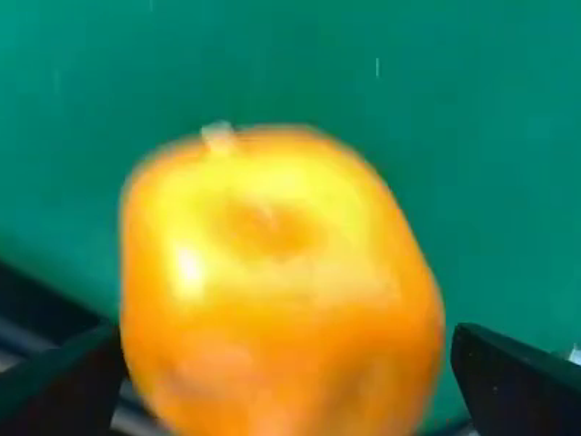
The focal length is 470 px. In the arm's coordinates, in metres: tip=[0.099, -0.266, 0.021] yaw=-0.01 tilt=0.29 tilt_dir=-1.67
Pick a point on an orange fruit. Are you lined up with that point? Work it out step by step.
Orange fruit: at (282, 320)
Spot straight below the gripper: (294, 348)
Gap right in the picture: about -0.004 m
Gap up in the picture: about 0.022 m
Picture right, in the arm's axes = (cos(yaw), sin(yaw)) = (cos(-0.01), sin(-0.01)) = (1.000, -0.010)
Picture up, in the arm's axes = (-sin(yaw), cos(yaw)) = (0.010, 1.000)
Move = gap right * picture right + gap up * picture up = -0.004 * (1.000, -0.010) + 0.022 * (0.010, 1.000) = (-0.004, 0.022) m
New position = tip + move = (0.099, -0.266) + (-0.004, 0.022) = (0.095, -0.244) m
Length of the move = sqrt((-0.004)^2 + 0.022^2) = 0.022 m
Lined up (within 0.02 m)? 0.022 >= 0.02, so no
